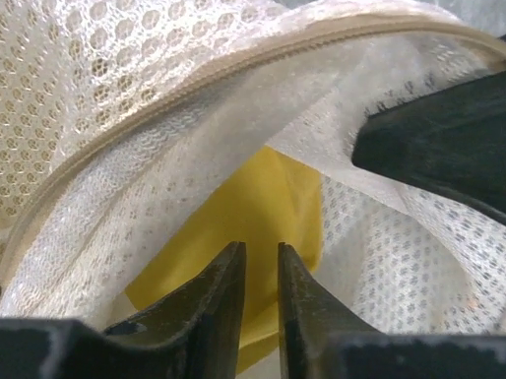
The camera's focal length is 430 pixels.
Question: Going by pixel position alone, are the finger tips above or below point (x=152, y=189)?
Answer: below

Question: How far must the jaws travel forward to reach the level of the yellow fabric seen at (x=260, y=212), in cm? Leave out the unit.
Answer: 1.4

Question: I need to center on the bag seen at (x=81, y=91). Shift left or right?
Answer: left

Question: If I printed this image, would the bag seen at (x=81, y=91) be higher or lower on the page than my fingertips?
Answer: higher

